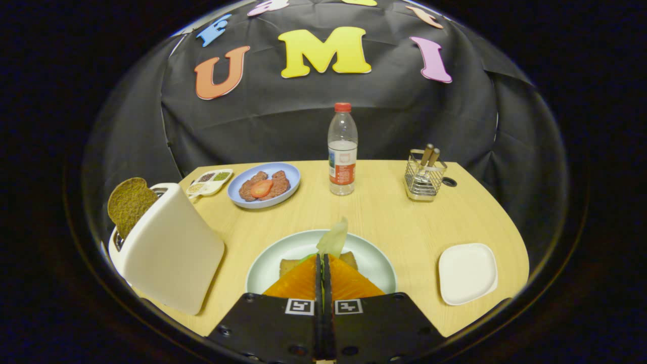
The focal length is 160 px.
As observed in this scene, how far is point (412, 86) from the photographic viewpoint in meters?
0.483

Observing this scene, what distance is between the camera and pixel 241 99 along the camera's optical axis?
1.745 ft

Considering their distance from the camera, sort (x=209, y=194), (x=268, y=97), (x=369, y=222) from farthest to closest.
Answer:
(x=268, y=97)
(x=209, y=194)
(x=369, y=222)

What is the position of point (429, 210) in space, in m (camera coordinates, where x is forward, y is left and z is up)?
(0.323, -0.238, -0.066)

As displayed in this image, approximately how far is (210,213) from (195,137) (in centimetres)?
60.7

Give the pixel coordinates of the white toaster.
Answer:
[170, 253]

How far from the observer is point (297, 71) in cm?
48.1

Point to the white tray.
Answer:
(467, 273)

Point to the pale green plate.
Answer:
(377, 263)

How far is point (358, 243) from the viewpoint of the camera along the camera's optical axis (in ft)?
0.773

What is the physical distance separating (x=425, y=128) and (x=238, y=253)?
32.89 inches

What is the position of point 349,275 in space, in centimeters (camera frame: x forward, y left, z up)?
(10.0, -1.5, -7.4)

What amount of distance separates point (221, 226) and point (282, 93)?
0.585 meters

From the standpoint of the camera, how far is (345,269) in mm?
109

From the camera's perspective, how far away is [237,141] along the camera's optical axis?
644 mm

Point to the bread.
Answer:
(348, 259)

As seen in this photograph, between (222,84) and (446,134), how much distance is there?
110.0 cm

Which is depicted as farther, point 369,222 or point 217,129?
point 217,129

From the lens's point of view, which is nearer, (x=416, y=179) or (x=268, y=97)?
(x=416, y=179)

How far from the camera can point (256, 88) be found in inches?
20.20

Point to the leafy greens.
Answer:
(333, 238)

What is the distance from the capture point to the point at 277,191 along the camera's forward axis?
1.261ft
